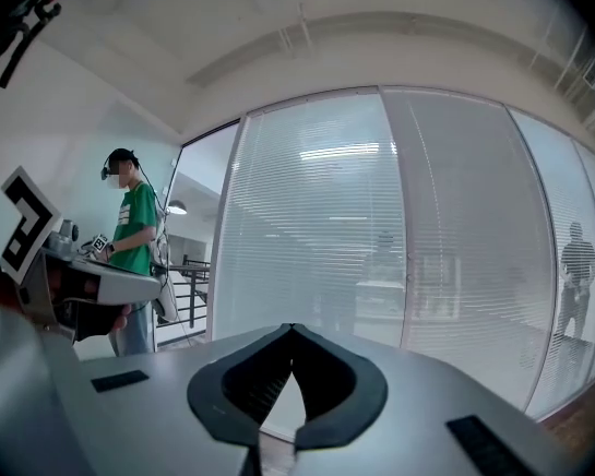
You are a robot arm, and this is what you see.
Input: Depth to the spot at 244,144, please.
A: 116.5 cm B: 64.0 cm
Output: A
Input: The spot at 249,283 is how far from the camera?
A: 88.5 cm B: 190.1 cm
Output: A
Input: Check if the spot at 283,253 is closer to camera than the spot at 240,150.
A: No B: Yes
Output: B
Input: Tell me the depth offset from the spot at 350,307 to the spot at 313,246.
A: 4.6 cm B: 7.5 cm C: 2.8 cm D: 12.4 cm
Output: D
